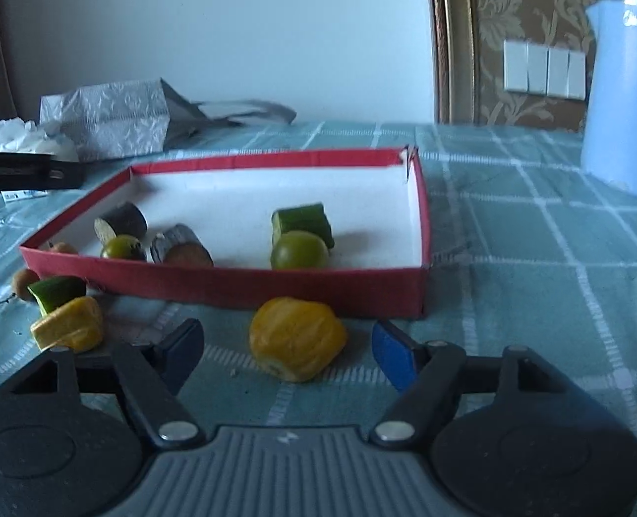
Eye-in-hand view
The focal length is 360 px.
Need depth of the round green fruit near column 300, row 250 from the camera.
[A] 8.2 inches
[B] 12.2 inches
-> A
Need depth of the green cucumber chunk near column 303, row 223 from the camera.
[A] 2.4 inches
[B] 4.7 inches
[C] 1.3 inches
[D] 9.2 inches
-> D
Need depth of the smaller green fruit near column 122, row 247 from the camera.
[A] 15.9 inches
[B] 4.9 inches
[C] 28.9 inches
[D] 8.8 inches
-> D
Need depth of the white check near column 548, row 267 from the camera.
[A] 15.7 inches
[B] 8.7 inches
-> B
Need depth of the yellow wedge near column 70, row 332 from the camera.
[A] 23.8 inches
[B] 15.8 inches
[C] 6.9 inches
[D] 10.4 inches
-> C
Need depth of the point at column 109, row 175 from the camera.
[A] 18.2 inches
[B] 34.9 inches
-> A
